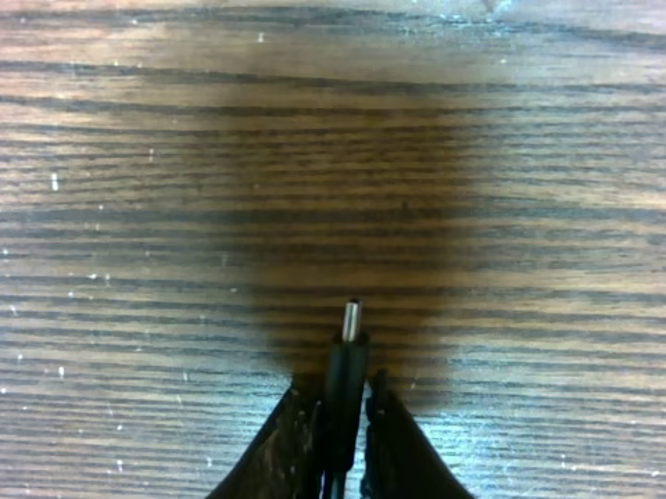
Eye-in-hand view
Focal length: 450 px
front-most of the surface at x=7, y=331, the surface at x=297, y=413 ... surface at x=297, y=413
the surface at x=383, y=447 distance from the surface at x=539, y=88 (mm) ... 66
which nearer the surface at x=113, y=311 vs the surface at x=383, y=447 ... surface at x=383, y=447
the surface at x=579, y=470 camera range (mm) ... 99
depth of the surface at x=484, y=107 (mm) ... 78
